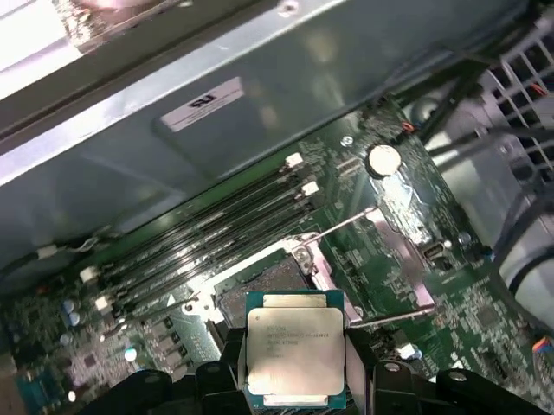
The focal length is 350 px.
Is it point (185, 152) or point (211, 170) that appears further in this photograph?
point (211, 170)

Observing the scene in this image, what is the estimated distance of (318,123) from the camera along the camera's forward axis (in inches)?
8.97

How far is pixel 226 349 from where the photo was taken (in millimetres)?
136

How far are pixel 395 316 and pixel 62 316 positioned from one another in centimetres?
22.0

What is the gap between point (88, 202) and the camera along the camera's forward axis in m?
0.156

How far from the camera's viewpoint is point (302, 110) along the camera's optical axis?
0.187 m

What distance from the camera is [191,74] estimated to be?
0.275ft

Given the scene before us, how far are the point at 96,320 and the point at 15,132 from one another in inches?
7.08

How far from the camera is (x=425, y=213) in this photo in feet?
0.751

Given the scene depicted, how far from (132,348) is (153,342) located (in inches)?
0.51

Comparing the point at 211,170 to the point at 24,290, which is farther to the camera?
the point at 24,290

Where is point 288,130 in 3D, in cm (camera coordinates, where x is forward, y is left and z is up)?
(21.1, -0.8, 4.9)

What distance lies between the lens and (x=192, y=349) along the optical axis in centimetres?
22.4

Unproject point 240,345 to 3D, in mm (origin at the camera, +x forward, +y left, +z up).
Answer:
(141, 14, -55)

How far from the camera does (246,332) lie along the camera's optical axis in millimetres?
155

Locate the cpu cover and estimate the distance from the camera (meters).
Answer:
(404, 249), 0.225 meters

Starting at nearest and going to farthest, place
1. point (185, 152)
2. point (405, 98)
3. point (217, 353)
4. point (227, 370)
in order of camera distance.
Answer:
point (227, 370) → point (185, 152) → point (217, 353) → point (405, 98)

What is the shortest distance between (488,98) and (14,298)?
1.170ft
